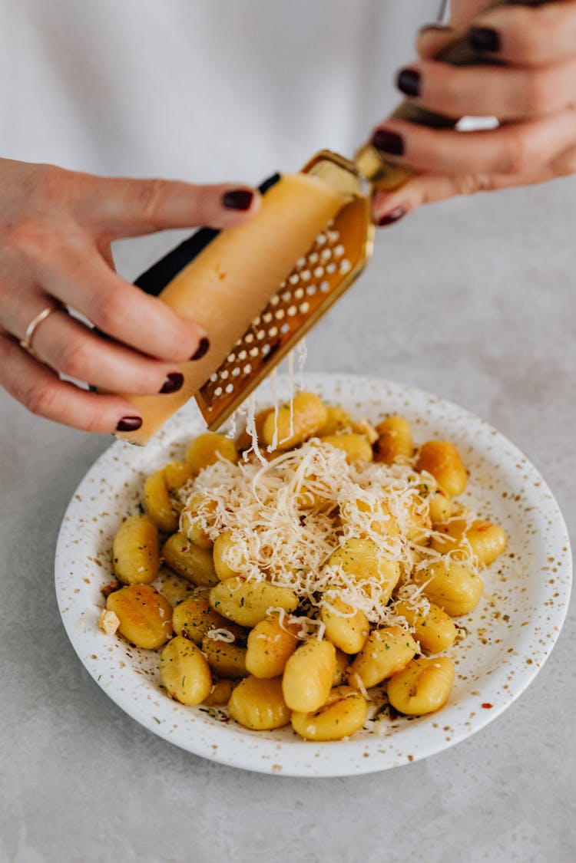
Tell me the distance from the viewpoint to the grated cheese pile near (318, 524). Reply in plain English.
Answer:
That's 21.3 inches.
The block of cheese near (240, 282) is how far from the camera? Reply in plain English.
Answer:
Close to 17.8 inches.
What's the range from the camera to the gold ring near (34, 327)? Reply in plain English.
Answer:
I'd say 18.0 inches.
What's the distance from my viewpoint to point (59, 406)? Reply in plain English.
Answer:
The depth is 18.4 inches.
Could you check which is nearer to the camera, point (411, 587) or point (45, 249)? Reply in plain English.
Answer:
Point (45, 249) is in front.
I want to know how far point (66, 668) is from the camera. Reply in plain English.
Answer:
That's 20.7 inches.
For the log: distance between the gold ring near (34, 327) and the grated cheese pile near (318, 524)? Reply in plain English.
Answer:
Roughly 6.0 inches.
